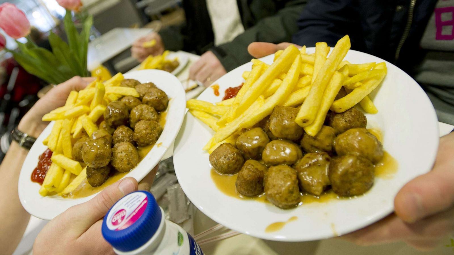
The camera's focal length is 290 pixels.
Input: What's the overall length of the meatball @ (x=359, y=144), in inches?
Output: 1.6in
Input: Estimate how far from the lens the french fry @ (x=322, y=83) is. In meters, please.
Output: 0.270m
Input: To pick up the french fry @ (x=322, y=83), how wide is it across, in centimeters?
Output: 1.1cm
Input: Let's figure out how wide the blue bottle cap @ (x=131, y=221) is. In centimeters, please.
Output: 4.3cm
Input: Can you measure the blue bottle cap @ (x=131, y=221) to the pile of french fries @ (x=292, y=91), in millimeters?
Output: 209mm
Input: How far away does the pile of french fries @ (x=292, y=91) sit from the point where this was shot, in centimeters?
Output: 31.3cm
